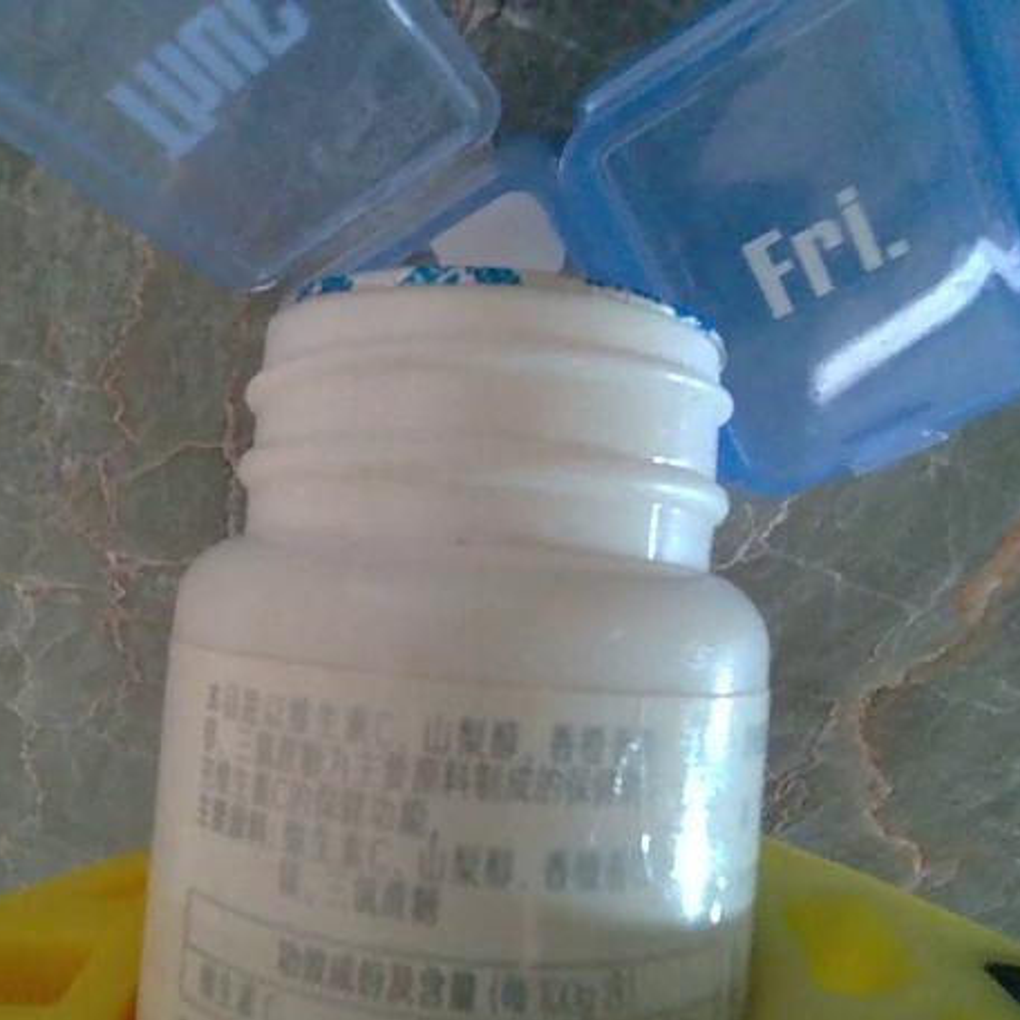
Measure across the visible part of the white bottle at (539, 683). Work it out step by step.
Real span ≈ 4.5 cm
Endpoints: (170, 658), (768, 700)
Apparent span = sqrt((768 - 170)^2 + (700 - 658)^2) = 599 px
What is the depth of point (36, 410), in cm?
11.4
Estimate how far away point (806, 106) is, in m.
0.063
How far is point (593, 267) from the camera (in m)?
0.073
